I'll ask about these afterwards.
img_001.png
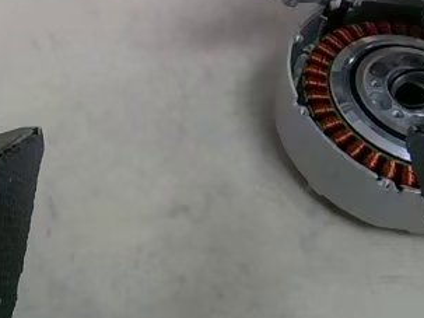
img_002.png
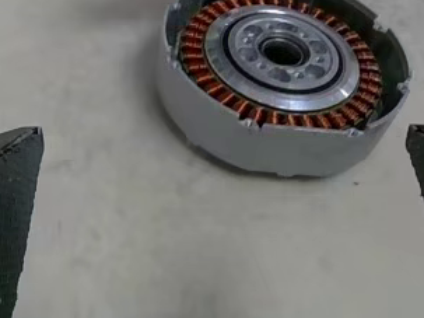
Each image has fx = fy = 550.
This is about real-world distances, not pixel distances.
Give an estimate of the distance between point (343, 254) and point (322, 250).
0.6 cm
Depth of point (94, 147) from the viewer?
17.8 cm
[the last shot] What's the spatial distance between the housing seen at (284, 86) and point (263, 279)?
5.7 cm
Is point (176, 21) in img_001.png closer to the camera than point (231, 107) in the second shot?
nope
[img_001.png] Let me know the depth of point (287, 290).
15.9 cm
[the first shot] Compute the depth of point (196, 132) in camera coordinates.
18.5 cm
